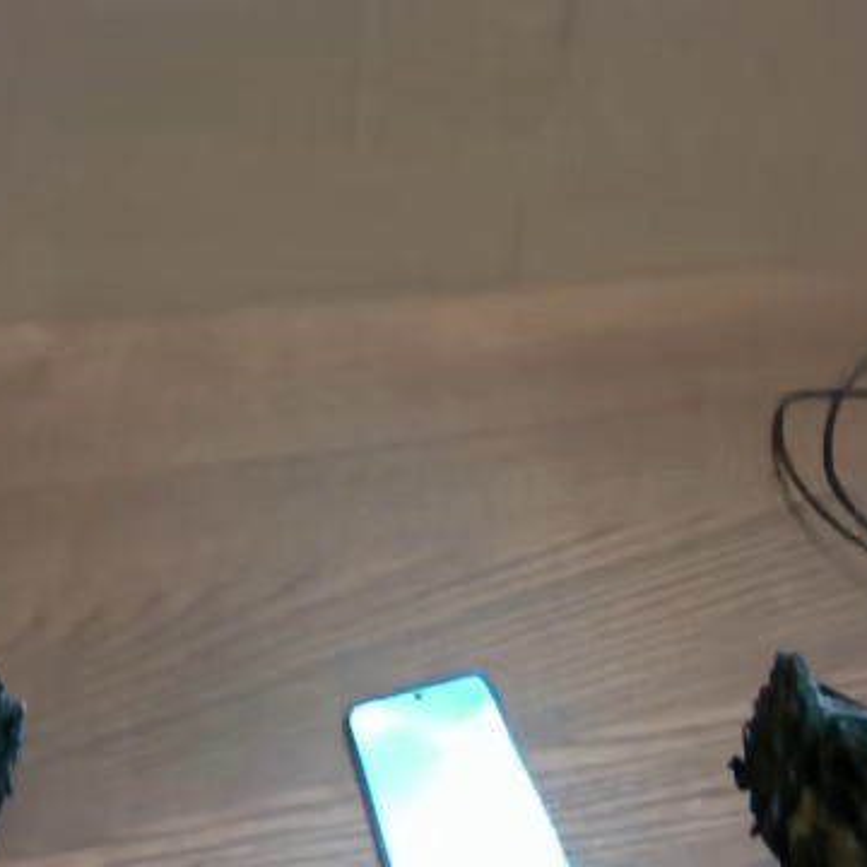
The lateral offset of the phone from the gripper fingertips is 0.027 m right.
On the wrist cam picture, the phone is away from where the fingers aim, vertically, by 0.227 m down.
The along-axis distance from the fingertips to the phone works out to 0.169 m.
